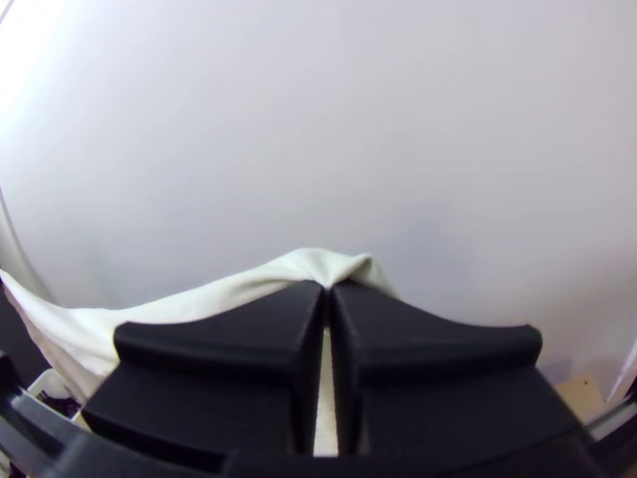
How far is point (366, 218) from me, looking through this camera?
1) 0.785 m
2) 0.110 m
3) 0.407 m
4) 0.211 m
Answer: 3
How far is point (471, 174) from me, looking through this camera?
1) 0.158 m
2) 0.072 m
3) 0.347 m
Answer: 3
How far is point (72, 212) from me, looking through this camera?
1) 0.542 m
2) 0.312 m
Answer: 1
How far is point (111, 73) from me, looking through this camera?
1) 0.051 m
2) 0.098 m
3) 0.191 m
4) 0.370 m
Answer: 4
How far is point (491, 71) from me, looking through this camera?
1) 0.279 m
2) 0.962 m
3) 0.518 m
Answer: 1
